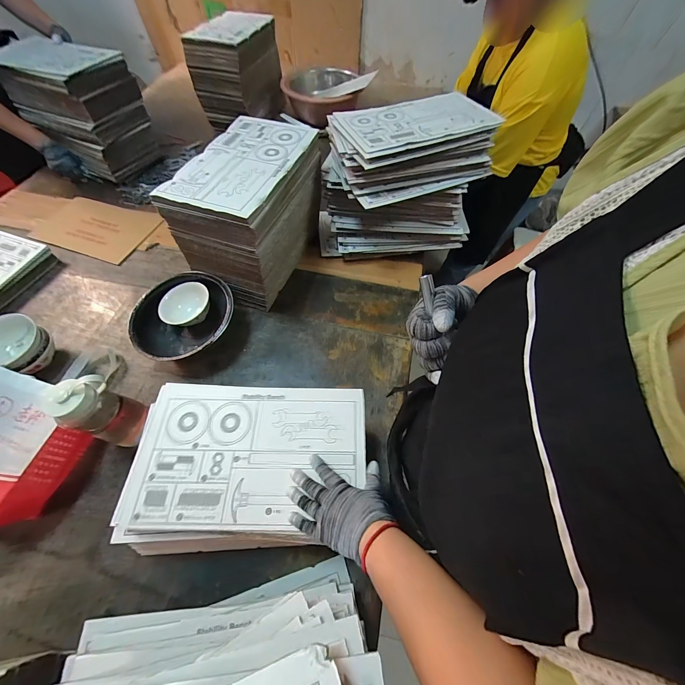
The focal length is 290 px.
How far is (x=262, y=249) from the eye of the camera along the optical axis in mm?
631

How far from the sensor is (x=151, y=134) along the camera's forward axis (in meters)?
1.165

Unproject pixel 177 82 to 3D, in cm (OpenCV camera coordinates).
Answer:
(-70.9, -111.7, 124.0)

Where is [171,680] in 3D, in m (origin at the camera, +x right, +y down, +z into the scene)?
(-0.161, 0.318, 0.271)

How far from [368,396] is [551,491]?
53.1 centimetres

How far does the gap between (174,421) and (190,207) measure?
0.415 meters

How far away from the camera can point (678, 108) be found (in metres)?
0.174

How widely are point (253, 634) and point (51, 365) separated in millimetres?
845

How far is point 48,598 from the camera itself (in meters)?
0.509

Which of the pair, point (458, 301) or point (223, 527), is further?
point (223, 527)

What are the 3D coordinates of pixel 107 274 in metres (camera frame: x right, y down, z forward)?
(-0.713, -0.206, 0.875)

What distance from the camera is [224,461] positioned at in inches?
18.84

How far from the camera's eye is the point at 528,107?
80.6 cm

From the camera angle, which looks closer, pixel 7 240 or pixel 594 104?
pixel 7 240

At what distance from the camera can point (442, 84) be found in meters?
1.661

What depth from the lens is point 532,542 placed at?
7.83 inches

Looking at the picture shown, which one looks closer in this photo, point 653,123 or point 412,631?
point 653,123

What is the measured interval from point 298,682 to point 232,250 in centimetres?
66.7

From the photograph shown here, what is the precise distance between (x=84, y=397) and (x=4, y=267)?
0.730 meters

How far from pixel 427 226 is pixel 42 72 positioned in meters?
1.289

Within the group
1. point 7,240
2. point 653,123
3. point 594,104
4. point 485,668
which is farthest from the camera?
point 594,104

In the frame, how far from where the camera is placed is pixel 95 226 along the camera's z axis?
3.235 feet

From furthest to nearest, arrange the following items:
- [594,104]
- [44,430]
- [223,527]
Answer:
1. [594,104]
2. [44,430]
3. [223,527]
